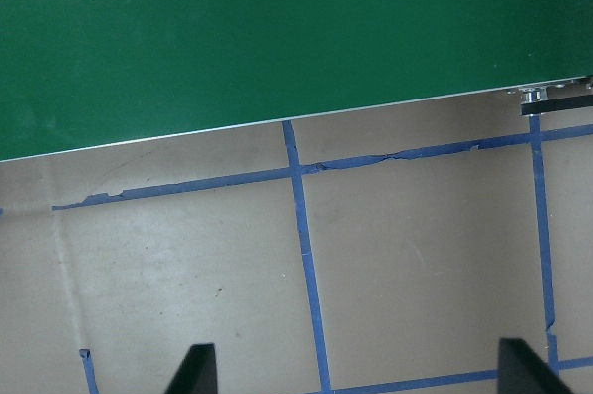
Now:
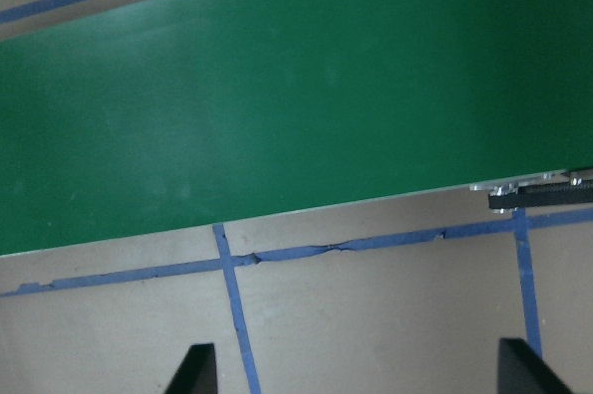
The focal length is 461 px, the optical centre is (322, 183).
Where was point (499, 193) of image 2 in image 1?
[530, 101]
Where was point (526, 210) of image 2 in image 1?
[541, 126]
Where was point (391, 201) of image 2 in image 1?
[438, 118]
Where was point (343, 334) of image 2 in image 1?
[393, 232]
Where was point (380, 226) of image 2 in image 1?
[428, 139]
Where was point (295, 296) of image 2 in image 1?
[354, 200]
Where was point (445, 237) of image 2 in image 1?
[480, 148]
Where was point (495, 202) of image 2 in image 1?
[527, 109]
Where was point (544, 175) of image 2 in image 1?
[568, 80]
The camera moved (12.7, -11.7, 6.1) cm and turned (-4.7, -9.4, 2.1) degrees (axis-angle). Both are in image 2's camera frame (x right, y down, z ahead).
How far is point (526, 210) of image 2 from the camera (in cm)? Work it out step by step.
Match in image 1: (541, 126)
Lens distortion: small
Corrected for the turn = (541, 126) rotated by (4.7, 9.4, -2.1) degrees = (644, 69)
Shift in y = 69 − 210 = -141 px
Pixels from centre = 69 − 183 = -114 px
Depth = (focal length × move down − pixels from centre × move ahead) ÷ shift = (461 × (-11.7) − (-114) × 6.1) ÷ (-141) = (-5393.7 − (-695.4)) ÷ (-141) = -4698.3 ÷ (-141) = 33.3 cm
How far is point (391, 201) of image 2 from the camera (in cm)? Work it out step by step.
Match in image 1: (438, 118)
Lens distortion: small
Corrected for the turn = (438, 118) rotated by (4.7, 9.4, -2.1) degrees = (522, 68)
Shift in y = 68 − 201 = -133 px
Pixels from centre = 68 − 183 = -115 px
Depth = (focal length × move down − pixels from centre × move ahead) ÷ shift = (461 × (-11.7) − (-115) × 6.1) ÷ (-133) = (-5393.7 − (-701.5)) ÷ (-133) = -4692.2 ÷ (-133) = 35.3 cm
